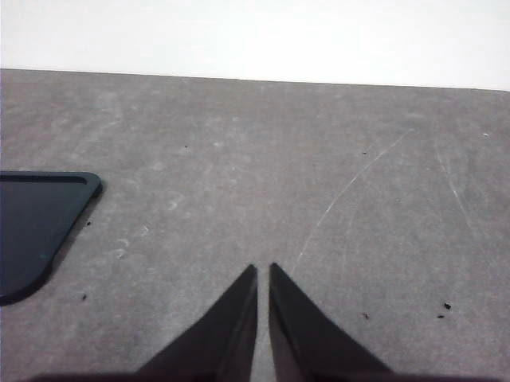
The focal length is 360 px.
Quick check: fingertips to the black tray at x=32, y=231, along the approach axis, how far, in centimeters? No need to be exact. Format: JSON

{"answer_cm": 16}

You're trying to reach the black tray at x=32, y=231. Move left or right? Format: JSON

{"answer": "left"}

